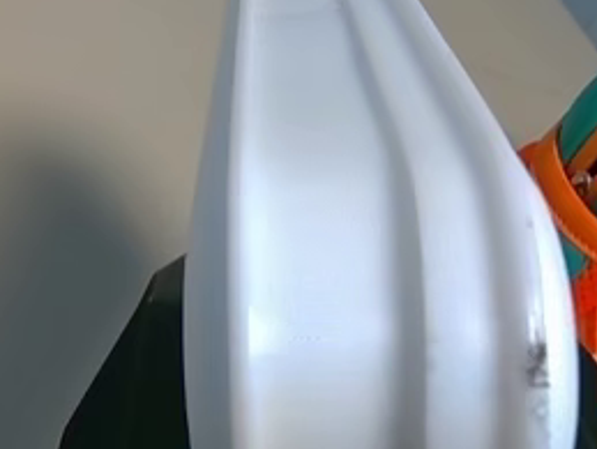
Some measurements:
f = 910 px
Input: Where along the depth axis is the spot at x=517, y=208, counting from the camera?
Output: 8.4 cm.
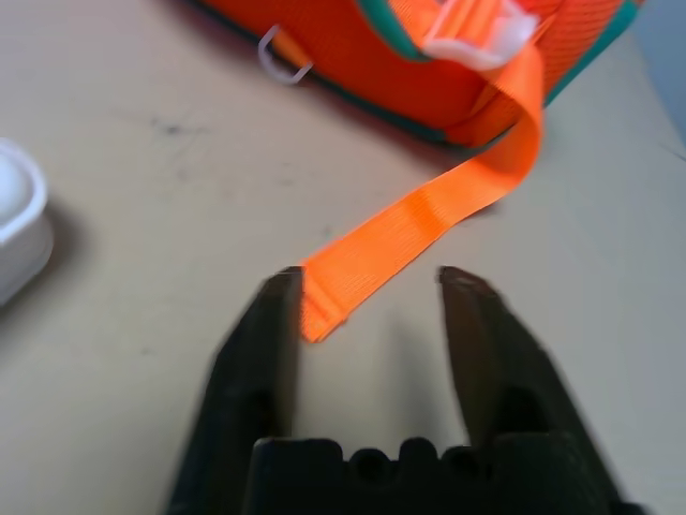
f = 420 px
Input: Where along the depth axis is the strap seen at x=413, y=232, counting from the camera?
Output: 19.0 cm.
